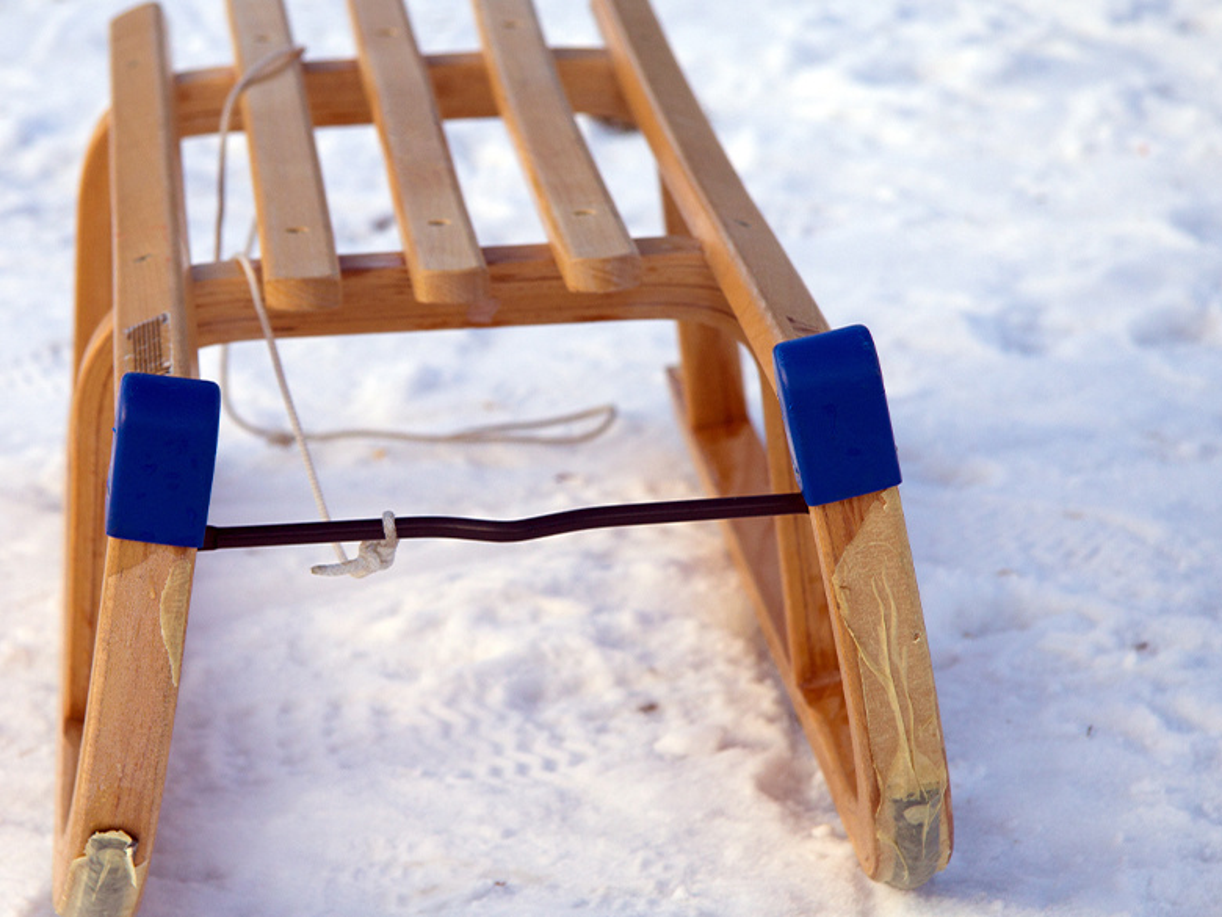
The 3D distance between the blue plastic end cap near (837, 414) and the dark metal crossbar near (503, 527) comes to 170 millimeters.
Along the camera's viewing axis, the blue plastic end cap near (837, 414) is 936 millimeters out.
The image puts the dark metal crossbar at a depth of 972 millimeters.
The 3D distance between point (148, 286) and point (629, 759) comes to 388 millimeters.
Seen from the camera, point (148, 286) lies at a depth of 1041 millimeters.
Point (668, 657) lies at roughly 1235 millimeters from the camera.
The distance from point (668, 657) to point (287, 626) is 244 millimeters.
